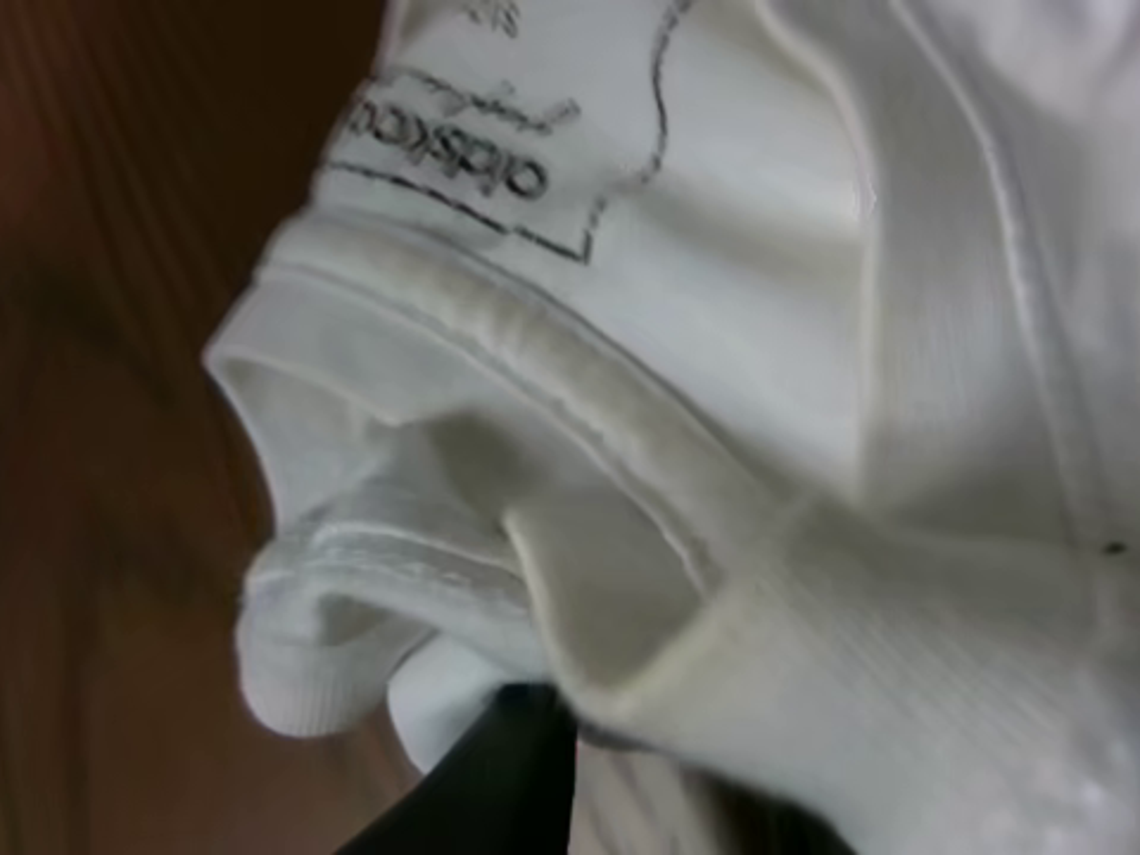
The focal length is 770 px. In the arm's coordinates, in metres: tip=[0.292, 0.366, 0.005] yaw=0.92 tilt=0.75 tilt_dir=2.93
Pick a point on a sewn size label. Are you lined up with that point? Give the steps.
Sewn size label: at (502, 129)
Where the gripper would land if lowered vertically: (670, 706)
Error right in the image ≈ -0.015 m
Error up in the image ≈ 0.070 m
Image right, in the arm's axes = (cos(yaw), sin(yaw)) = (cos(0.92), sin(0.92)) = (0.606, 0.796)
Image up, in the arm's axes = (-sin(yaw), cos(yaw)) = (-0.796, 0.606)
Move = error right × image right + error up × image up = -0.015 × (0.606, 0.796) + 0.070 × (-0.796, 0.606) = (-0.065, 0.030) m
New position = tip + move = (0.292, 0.366) + (-0.065, 0.030) = (0.227, 0.396) m
Distance to move = √((-0.065)² + 0.030²) = 0.072 m
Lined up (within 0.02 m)? 0.072 ≥ 0.02, so no
